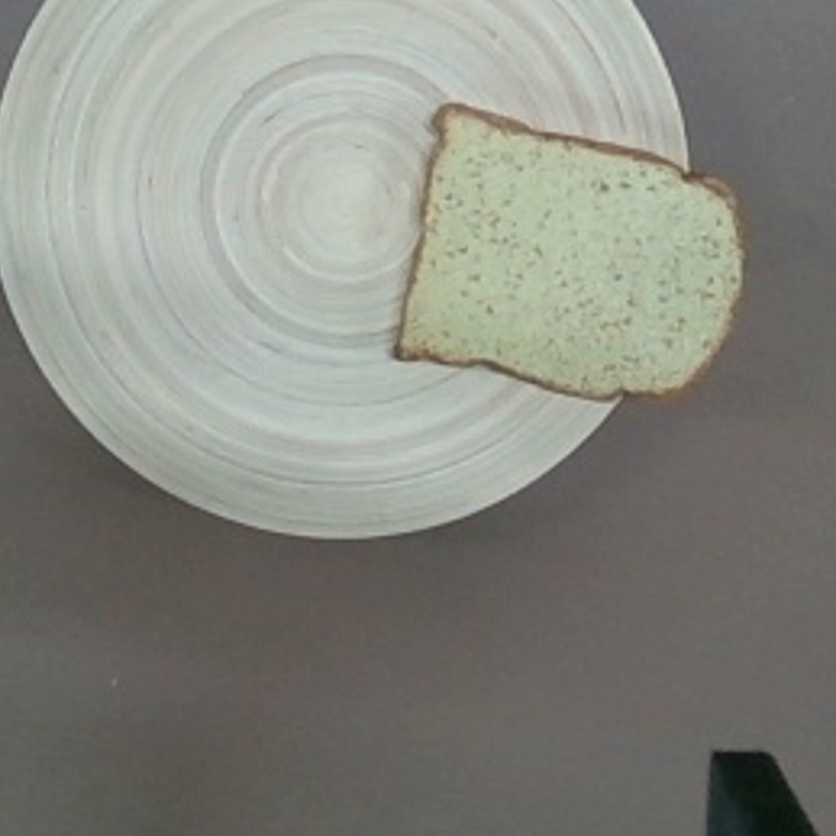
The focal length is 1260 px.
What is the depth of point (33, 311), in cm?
54.1
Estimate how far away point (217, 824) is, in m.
0.638
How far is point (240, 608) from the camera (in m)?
0.615
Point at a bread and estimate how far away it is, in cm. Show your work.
Position in the image: (576, 263)
Opposite edges: (425, 231), (738, 297)
Size in pixels = √((738 - 425)² + (297 - 231)²) = 320 px
Real size ≈ 13.7 cm
Distance = focal length · real size / size in pixels = 1260 · 13.7 / 320 = 53.9 cm
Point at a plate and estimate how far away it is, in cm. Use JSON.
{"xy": [243, 59], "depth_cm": 54.5}
